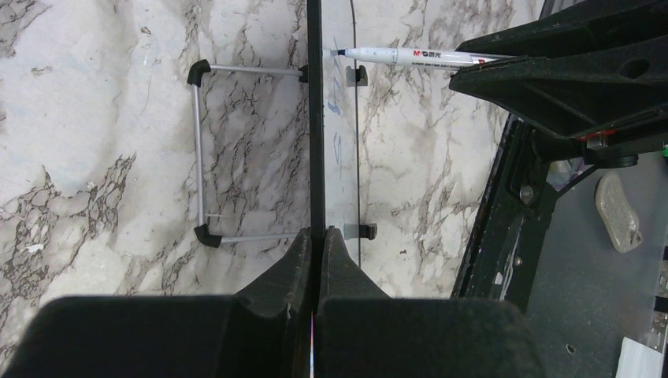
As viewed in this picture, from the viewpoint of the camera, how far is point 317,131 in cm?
13.2

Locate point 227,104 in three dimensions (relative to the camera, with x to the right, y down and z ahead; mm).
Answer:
(-99, -79, 305)

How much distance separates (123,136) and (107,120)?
1.6cm

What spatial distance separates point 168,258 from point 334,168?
192 mm

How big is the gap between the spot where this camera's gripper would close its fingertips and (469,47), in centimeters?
13.5

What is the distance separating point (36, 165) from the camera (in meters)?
0.241

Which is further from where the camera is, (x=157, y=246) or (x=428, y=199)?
(x=428, y=199)

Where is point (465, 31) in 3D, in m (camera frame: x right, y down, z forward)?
(0.171, -0.216, 0.454)

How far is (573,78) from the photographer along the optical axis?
15.8 cm

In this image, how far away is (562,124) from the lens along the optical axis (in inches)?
7.86

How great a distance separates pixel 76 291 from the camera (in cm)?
24.9

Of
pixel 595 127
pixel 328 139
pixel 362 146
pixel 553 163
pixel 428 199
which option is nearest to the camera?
pixel 328 139

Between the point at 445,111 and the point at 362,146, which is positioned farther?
the point at 445,111

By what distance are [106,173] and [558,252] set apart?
599mm

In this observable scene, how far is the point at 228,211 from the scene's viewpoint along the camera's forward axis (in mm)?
302

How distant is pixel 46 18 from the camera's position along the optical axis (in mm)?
247

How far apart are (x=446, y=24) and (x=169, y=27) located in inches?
13.00

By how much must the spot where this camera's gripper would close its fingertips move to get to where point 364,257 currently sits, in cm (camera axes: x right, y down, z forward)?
(3.6, 5.1, 21.9)

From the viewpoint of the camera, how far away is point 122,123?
266mm

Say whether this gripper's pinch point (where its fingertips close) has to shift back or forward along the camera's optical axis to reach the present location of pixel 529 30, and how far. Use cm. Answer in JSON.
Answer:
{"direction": "forward", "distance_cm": 2.2}

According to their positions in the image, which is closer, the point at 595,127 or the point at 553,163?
the point at 595,127

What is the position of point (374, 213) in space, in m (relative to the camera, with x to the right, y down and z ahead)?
(0.041, 0.022, 0.375)

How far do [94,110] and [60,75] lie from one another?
3.1cm

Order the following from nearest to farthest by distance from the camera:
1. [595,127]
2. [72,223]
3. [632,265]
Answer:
[595,127]
[72,223]
[632,265]

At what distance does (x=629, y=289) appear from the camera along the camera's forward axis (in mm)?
636

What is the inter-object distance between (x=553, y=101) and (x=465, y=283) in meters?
0.306

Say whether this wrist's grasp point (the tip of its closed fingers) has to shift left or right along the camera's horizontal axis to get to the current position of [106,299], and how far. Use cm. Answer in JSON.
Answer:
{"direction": "left", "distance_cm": 1.6}
